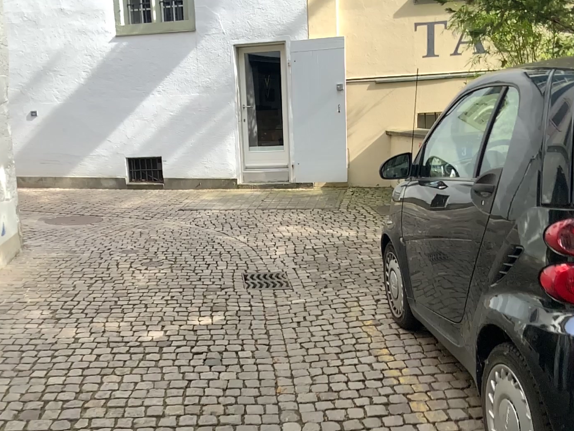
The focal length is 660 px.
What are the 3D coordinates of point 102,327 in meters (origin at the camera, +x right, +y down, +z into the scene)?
(-1.25, 0.76, 4.40)

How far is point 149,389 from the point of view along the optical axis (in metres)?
3.40

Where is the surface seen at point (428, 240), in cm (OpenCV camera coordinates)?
(69, 12, 330)

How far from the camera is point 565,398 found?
204 cm

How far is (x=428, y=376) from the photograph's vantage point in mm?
3510

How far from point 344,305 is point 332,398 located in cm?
162

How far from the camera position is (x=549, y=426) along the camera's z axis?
206 cm

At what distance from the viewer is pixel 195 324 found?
14.8 feet

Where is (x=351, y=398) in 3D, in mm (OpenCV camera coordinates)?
(316, 907, 3291)

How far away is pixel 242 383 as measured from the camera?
350cm

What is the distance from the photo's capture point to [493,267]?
2.69m

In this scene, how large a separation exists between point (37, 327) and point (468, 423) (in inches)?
113

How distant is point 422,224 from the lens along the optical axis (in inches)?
131

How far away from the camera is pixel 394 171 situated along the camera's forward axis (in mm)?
3619
